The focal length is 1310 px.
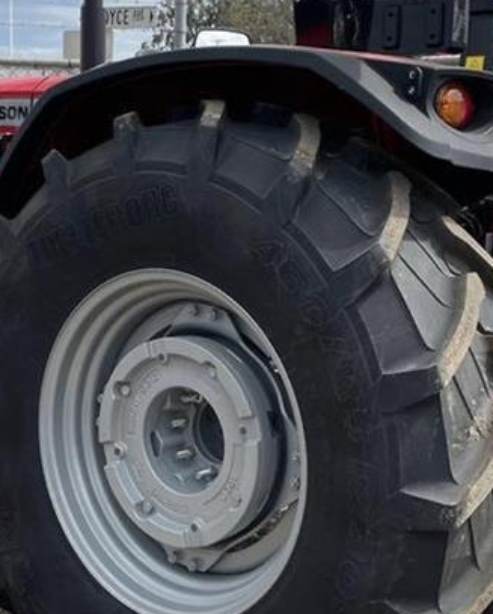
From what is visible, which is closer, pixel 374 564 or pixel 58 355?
pixel 374 564

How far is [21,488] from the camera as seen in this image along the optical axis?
119 inches

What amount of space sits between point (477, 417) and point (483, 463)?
0.29 feet

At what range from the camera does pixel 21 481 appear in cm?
303

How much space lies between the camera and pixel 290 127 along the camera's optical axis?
2688 mm

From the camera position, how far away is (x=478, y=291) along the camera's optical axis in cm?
252

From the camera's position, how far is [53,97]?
9.85 ft

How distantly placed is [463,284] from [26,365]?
105 centimetres

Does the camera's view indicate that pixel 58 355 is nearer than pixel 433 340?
No

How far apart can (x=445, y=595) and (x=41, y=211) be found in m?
1.24

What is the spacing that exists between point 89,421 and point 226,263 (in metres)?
0.65

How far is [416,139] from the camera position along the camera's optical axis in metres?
2.45

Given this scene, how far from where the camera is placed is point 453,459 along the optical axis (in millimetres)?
2368

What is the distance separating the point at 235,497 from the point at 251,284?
0.48 meters

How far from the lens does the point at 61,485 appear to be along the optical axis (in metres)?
3.02

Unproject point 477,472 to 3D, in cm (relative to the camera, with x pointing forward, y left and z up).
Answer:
(238, -41, -30)

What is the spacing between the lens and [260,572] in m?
2.77

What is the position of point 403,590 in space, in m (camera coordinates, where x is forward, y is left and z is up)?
(2.38, -0.28, -0.51)

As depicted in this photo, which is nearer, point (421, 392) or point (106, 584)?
point (421, 392)

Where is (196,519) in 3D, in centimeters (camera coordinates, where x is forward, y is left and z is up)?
(284, 11, -46)

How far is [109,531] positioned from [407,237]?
1.02 meters
